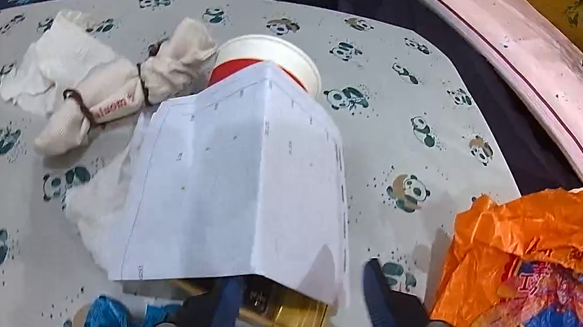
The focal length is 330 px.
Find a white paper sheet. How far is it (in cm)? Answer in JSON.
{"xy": [239, 182], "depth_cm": 12.6}
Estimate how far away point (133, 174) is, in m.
0.15
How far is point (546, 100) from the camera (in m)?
0.34
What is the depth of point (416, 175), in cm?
23.9
